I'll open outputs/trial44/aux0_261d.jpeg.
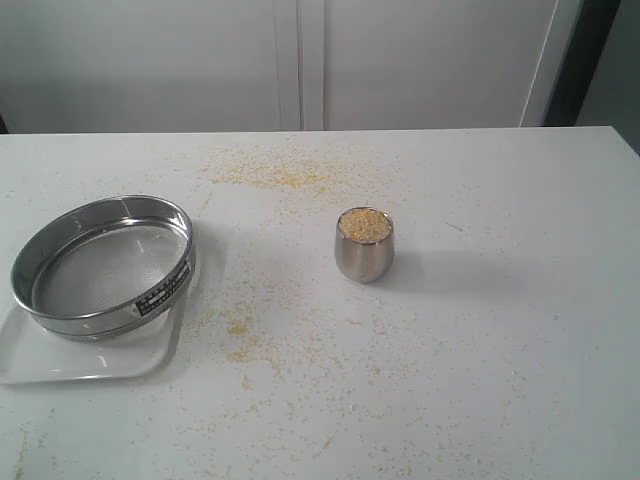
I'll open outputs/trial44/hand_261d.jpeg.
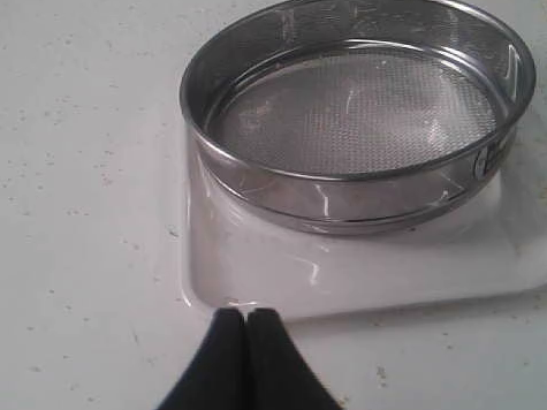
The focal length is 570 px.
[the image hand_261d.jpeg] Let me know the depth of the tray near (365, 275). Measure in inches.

11.9

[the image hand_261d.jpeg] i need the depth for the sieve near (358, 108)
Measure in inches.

15.8

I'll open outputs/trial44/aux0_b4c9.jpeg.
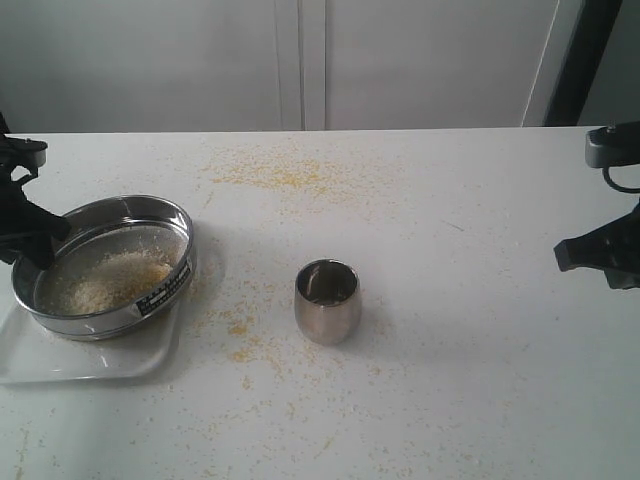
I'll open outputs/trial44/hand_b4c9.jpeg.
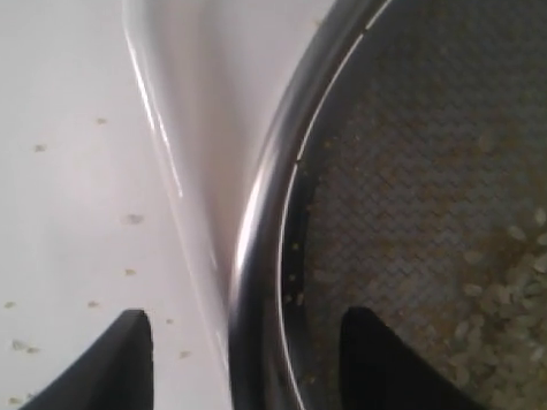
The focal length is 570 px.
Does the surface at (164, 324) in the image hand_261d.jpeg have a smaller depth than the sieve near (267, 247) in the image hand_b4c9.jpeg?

No

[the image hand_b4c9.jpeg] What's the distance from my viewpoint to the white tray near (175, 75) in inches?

5.7

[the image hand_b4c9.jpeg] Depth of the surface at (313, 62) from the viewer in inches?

5.3

